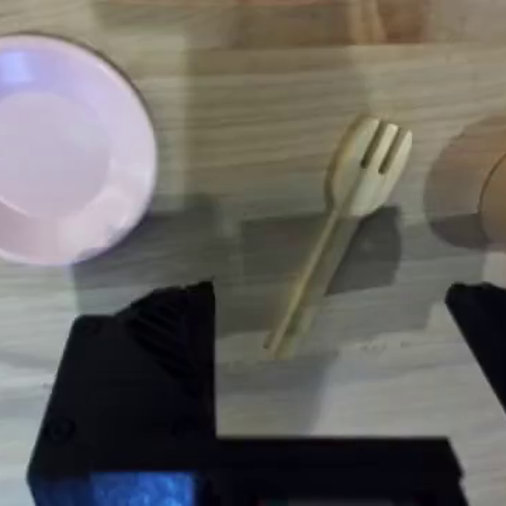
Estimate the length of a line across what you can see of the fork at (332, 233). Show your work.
Actual size ≈ 11.5 cm
Edges: (272, 355), (388, 122)
Apparent size = sqrt((388 - 272)^2 + (355 - 122)^2) = 260 px
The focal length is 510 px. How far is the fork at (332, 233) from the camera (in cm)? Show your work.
Distance = focal length * actual size / apparent size = 510 * 11.5 / 260 = 22.6 cm
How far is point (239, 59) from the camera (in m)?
0.184
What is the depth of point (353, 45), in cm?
18.9
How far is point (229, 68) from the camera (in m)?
0.185
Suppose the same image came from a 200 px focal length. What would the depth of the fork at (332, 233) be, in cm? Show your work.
Distance = focal length * actual size / apparent size = 200 * 11.5 / 260 = 8.8 cm
